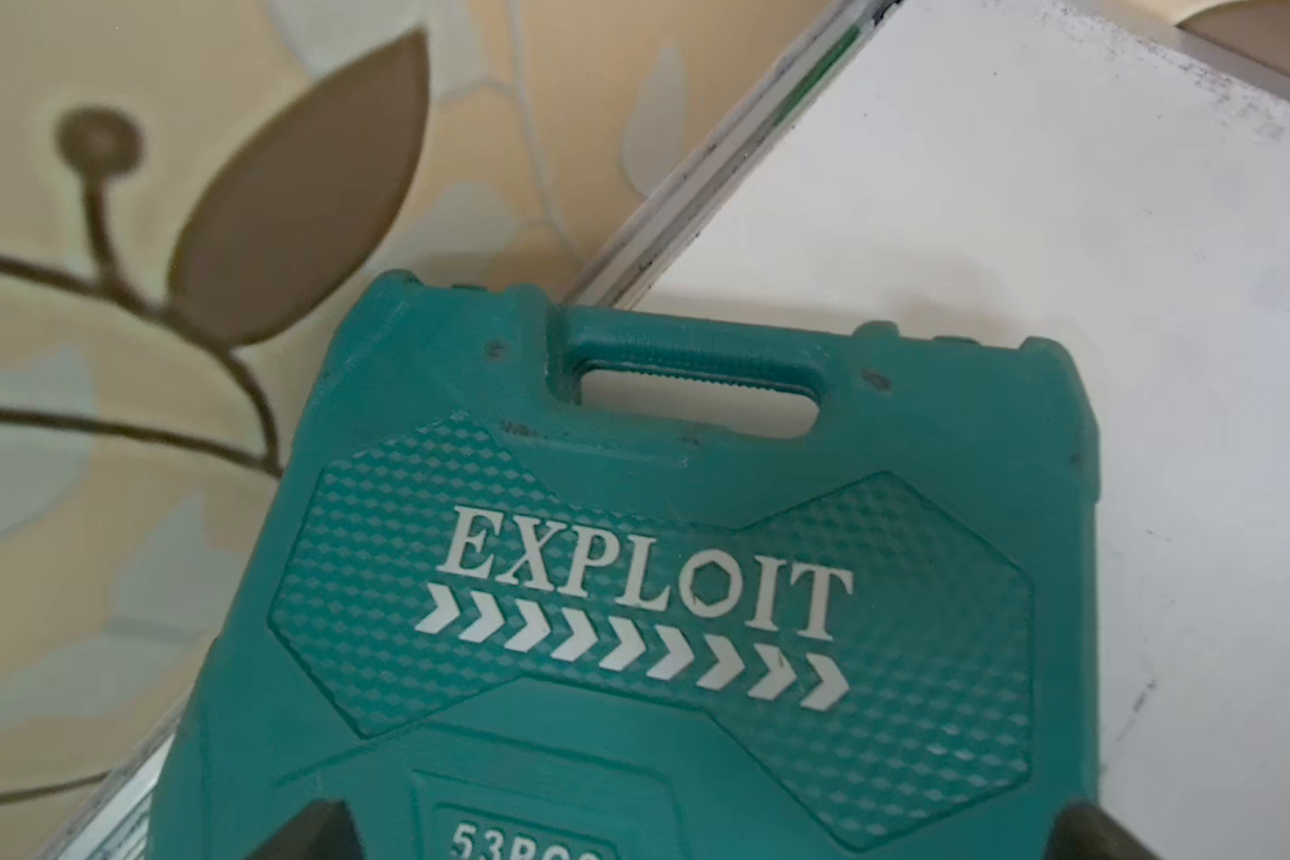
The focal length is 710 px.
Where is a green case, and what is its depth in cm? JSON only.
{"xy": [680, 681], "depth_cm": 18.4}
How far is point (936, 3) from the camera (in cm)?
33.2
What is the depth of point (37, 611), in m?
0.219
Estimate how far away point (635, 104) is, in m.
0.309
